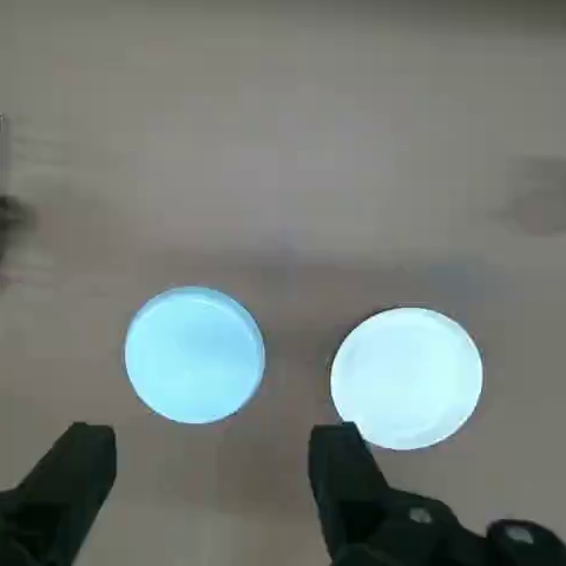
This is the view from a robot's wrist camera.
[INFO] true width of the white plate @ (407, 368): 18.4 centimeters
